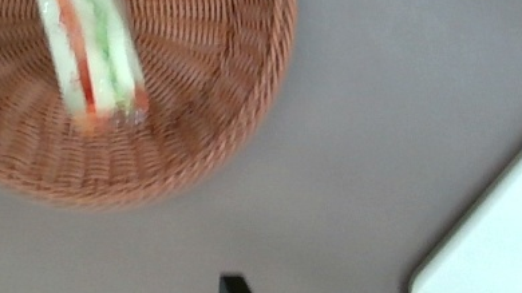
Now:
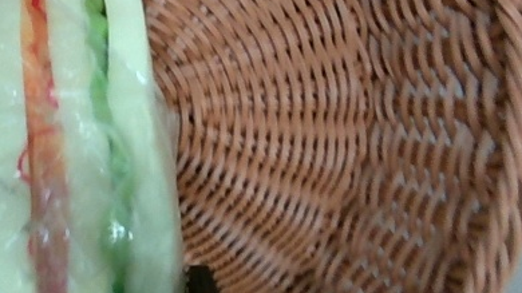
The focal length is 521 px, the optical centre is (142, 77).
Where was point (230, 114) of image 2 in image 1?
out of view
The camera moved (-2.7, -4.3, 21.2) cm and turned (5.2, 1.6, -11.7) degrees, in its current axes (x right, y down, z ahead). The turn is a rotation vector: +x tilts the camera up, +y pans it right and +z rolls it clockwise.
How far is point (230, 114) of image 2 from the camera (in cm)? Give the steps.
Same point in image 1: out of view, so can't triangulate
Depth by eye ~ 22.3 cm
